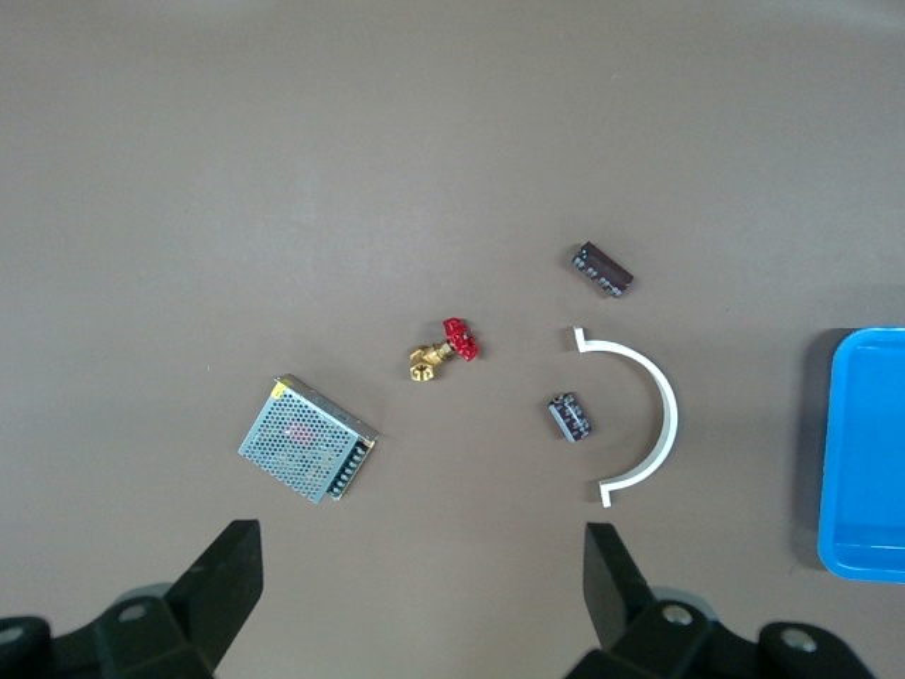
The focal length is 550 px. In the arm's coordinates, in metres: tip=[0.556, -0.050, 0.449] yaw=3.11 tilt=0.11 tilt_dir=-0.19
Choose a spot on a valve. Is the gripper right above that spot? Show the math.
Valve: pixel (426, 357)
Going straight down, the gripper lands at: (494, 372)
Offset right in the image ≈ -0.071 m
Offset up in the image ≈ 0.021 m
Image right, in the arm's axes = (cos(yaw), sin(yaw)) = (cos(3.11), sin(3.11)) = (-1.000, 0.032)
Image up, in the arm's axes = (-sin(yaw), cos(yaw)) = (-0.032, -1.000)
Move = offset right × image right + offset up × image up = -0.071 × (-1.000, 0.032) + 0.021 × (-0.032, -1.000) = (0.070, -0.023) m
Goal = tip + move = (0.556, -0.050) + (0.070, -0.023) = (0.626, -0.073) m
Distance to move = √(0.070² + (-0.023)²) = 0.074 m
Lined up (within 0.02 m)? 0.074 ≥ 0.02, so no
